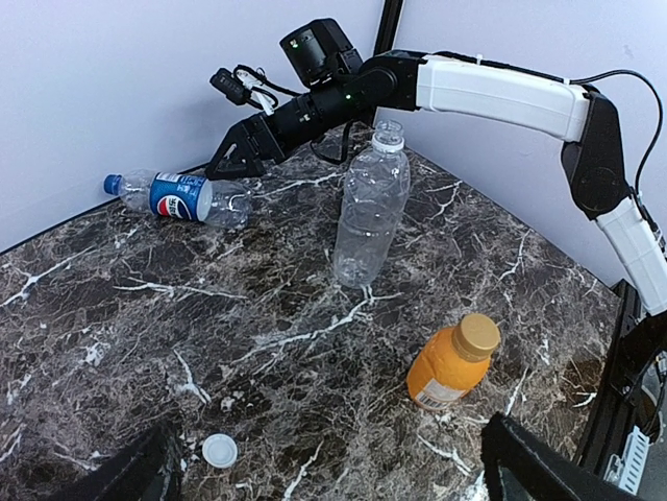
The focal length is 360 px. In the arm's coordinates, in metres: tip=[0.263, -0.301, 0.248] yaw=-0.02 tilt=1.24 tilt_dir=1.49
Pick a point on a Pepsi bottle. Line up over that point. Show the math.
Pepsi bottle: pixel (219, 204)
Spot straight below the gripper: below the picture
Error right in the picture ≈ -0.121 m
Error up in the picture ≈ 0.367 m
Picture right, in the arm's axes = (cos(yaw), sin(yaw)) = (cos(-0.02), sin(-0.02)) = (1.000, -0.020)
Picture up, in the arm's axes = (-sin(yaw), cos(yaw)) = (0.020, 1.000)
Move = error right × picture right + error up × picture up = -0.121 × (1.000, -0.020) + 0.367 × (0.020, 1.000) = (-0.114, 0.369) m
New position = tip + move = (0.263, -0.301) + (-0.114, 0.369) = (0.149, 0.068) m
Distance to move = √((-0.114)² + 0.369²) = 0.386 m
Lined up already (within 0.02 m)? 0.386 ≥ 0.02, so no
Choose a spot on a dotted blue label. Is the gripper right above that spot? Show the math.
Dotted blue label: pixel (174, 192)
Spot straight below the gripper: below the picture
Error right in the picture ≈ -0.184 m
Error up in the picture ≈ 0.357 m
Picture right, in the arm's axes = (cos(yaw), sin(yaw)) = (cos(-0.02), sin(-0.02)) = (1.000, -0.020)
Picture up, in the arm's axes = (-sin(yaw), cos(yaw)) = (0.020, 1.000)
Move = error right × picture right + error up × picture up = -0.184 × (1.000, -0.020) + 0.357 × (0.020, 1.000) = (-0.177, 0.361) m
New position = tip + move = (0.263, -0.301) + (-0.177, 0.361) = (0.086, 0.060) m
Distance to move = √((-0.177)² + 0.361²) = 0.402 m
Lined up (within 0.02 m)? 0.402 ≥ 0.02, so no
